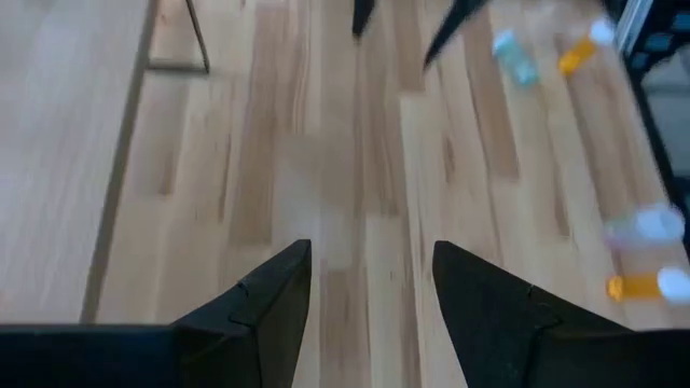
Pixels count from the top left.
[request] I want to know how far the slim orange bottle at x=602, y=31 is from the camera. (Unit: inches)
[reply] 15.3 inches
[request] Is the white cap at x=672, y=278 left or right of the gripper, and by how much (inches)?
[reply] Right: 10.7 inches
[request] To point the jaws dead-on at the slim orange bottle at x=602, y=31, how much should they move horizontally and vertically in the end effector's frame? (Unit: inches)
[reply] Right: 10.9 inches, up: 3.8 inches
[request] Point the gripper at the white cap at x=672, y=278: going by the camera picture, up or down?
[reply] Down
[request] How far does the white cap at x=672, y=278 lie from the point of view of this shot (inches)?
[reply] 11.8 inches
